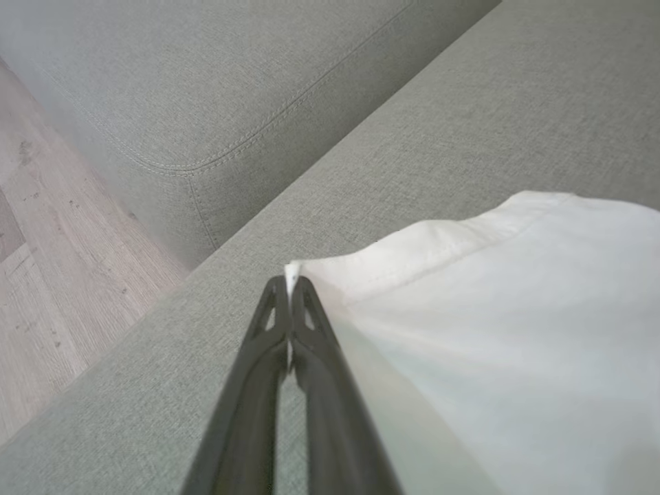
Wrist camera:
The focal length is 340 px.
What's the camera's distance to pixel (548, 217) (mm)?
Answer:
161 mm
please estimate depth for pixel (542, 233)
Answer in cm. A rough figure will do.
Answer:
16 cm
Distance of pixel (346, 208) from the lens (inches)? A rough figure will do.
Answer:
8 in
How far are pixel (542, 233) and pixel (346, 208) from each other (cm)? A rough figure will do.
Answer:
9 cm
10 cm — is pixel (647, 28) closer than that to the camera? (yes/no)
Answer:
no
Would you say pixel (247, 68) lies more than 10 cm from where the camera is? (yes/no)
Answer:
yes
